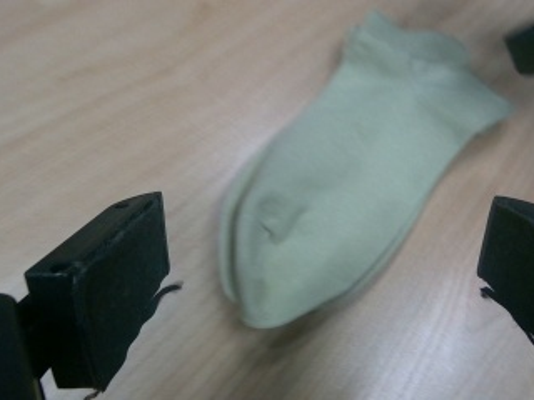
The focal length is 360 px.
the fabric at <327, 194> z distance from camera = 7 in
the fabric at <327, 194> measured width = 3 in
